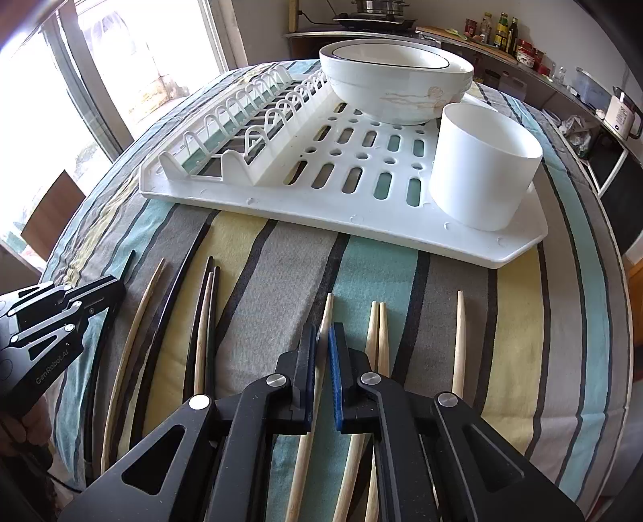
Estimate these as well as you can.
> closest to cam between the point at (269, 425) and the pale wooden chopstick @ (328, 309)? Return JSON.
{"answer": "point at (269, 425)"}
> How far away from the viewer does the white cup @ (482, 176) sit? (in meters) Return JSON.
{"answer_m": 0.104}
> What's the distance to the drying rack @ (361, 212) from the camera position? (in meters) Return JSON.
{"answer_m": 0.149}
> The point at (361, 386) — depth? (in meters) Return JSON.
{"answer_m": 0.075}
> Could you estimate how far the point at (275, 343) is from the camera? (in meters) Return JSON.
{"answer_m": 0.128}
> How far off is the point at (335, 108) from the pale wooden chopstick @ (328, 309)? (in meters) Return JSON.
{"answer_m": 0.231}
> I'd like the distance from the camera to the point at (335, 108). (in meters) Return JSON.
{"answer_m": 0.238}
